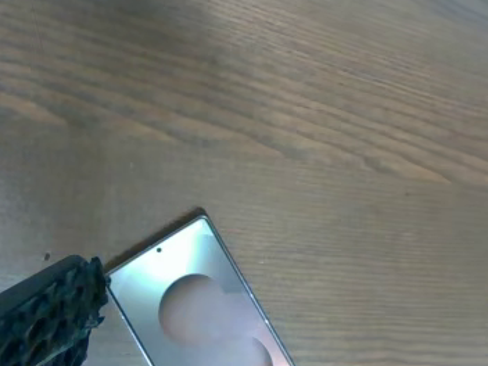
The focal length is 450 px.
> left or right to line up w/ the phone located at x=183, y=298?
Left.
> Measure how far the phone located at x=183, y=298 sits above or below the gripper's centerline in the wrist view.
Down by 16.9 centimetres.
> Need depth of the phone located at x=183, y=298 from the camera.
30.5 centimetres.
